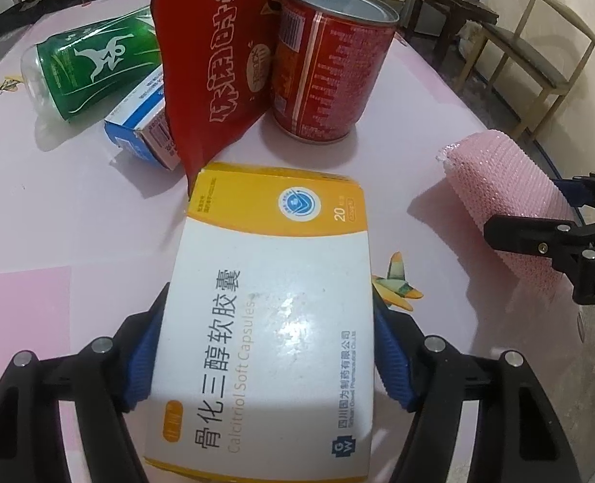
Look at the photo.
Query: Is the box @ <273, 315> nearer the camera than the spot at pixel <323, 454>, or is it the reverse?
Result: spot at pixel <323, 454>
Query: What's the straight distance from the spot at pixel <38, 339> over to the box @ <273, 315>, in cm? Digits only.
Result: 12.6
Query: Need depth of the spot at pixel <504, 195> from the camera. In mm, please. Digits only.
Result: 129
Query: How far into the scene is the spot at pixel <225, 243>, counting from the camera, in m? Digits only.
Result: 0.105
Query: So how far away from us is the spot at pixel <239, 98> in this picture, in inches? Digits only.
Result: 6.2
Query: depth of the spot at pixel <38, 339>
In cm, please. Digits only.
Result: 10.2
